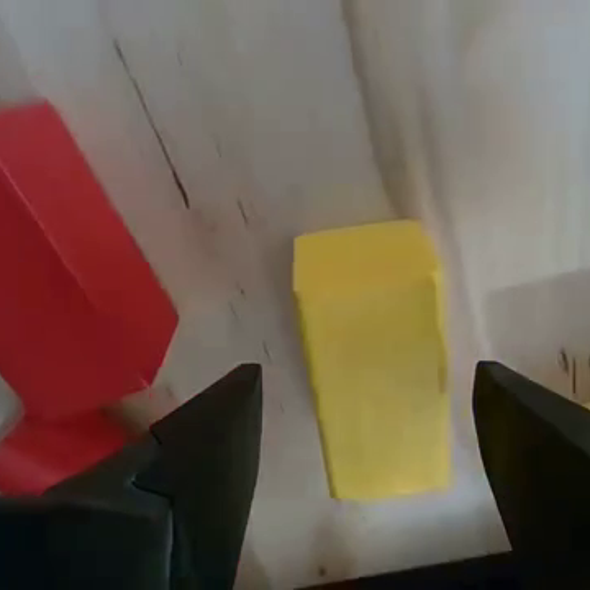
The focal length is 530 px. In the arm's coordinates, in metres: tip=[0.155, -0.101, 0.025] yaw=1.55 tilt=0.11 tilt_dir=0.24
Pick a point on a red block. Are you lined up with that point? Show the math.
Red block: pixel (20, 254)
Where the gripper would land: (362, 377)
Gap right in the image ≈ -0.066 m
Gap up in the image ≈ 0.029 m
Image right, in the arm's axes = (cos(yaw), sin(yaw)) = (cos(1.55), sin(1.55)) = (0.021, 1.000)
Image up, in the arm's axes = (-sin(yaw), cos(yaw)) = (-1.000, 0.021)
Move = gap right × image right + gap up × image up = -0.066 × (0.021, 1.000) + 0.029 × (-1.000, 0.021) = (-0.030, -0.065) m
New position = tip + move = (0.155, -0.101) + (-0.030, -0.065) = (0.125, -0.166) m
Length of the move = √((-0.030)² + (-0.065)²) = 0.072 m
Lined up (within 0.02 m)? 0.072 ≥ 0.02, so no
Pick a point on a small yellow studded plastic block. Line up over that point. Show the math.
Small yellow studded plastic block: pixel (374, 354)
Where the gripper would land: (362, 377)
Gap right in the image ≈ 0.002 m
Gap up in the image ≈ 0.006 m
Image right, in the arm's axes = (cos(yaw), sin(yaw)) = (cos(1.55), sin(1.55)) = (0.021, 1.000)
Image up, in the arm's axes = (-sin(yaw), cos(yaw)) = (-1.000, 0.021)
Move = gap right × image right + gap up × image up = 0.002 × (0.021, 1.000) + 0.006 × (-1.000, 0.021) = (-0.006, 0.002) m
New position = tip + move = (0.155, -0.101) + (-0.006, 0.002) = (0.149, -0.099) m
Length of the move = √((-0.006)² + 0.002²) = 0.006 m
Lined up to begin with (within 0.02 m)? 0.006 < 0.02, so yes
